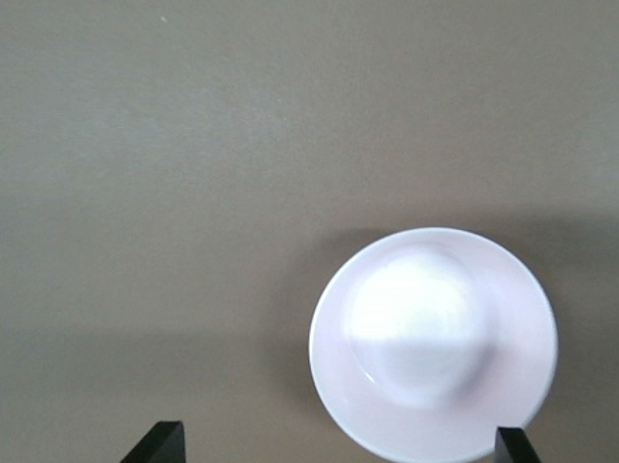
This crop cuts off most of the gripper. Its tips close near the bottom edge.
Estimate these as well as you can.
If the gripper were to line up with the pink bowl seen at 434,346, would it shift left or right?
I'm going with right.

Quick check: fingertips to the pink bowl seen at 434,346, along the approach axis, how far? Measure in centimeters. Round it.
About 13 cm along the axis.

